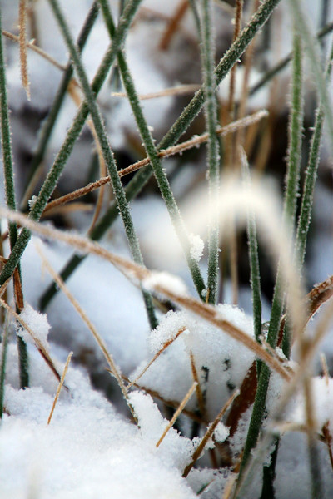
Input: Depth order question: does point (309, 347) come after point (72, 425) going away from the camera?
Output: no
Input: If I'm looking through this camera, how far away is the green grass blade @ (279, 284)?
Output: 16.4 cm
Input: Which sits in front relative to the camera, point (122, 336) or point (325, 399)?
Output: point (325, 399)
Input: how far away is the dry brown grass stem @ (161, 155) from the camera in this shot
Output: 17.6 cm
